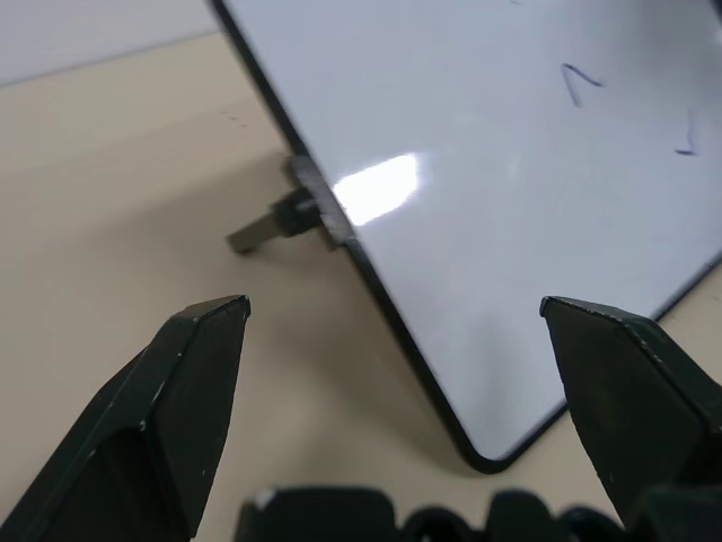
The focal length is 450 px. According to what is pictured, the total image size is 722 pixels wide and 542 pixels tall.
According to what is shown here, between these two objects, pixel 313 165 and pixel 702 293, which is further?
pixel 702 293

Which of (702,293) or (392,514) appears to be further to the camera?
(702,293)

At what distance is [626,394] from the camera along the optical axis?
74mm

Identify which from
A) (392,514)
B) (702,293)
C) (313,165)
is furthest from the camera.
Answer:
(702,293)

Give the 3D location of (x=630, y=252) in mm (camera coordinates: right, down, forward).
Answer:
(107, -9, 177)

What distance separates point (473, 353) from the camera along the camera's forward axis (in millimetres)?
146

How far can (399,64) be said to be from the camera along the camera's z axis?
0.514 feet

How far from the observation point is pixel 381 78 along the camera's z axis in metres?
0.153

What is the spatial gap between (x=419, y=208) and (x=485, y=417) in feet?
0.234

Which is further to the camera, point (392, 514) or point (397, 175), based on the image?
point (397, 175)

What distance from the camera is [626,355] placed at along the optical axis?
2.92 inches

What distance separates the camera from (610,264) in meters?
0.172

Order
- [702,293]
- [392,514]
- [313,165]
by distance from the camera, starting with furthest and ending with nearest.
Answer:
[702,293] > [313,165] > [392,514]

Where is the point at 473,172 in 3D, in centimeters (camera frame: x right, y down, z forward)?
(4.0, -3.6, 15.9)

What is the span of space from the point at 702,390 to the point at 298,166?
0.110 meters

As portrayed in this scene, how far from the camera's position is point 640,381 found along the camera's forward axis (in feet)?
0.233

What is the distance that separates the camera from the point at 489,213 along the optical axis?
0.518ft

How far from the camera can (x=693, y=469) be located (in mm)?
62

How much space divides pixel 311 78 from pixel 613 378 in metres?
0.122

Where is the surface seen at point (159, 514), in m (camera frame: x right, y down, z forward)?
(-0.030, 0.036, 0.065)

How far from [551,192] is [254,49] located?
0.383 ft

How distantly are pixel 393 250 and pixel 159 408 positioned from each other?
9.5 cm
